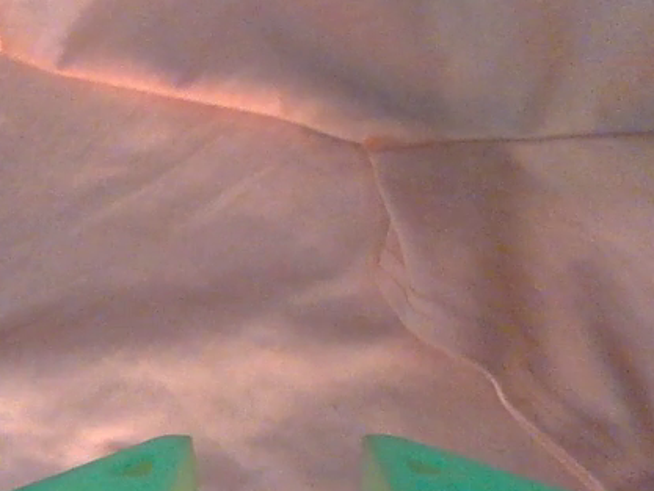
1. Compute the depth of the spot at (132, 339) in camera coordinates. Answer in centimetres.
25.7cm
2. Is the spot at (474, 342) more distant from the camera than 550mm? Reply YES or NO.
NO
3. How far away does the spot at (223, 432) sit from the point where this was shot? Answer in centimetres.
24.4cm
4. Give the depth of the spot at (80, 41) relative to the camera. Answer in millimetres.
278mm
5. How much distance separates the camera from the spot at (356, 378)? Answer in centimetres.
23.7cm
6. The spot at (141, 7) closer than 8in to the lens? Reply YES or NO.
NO
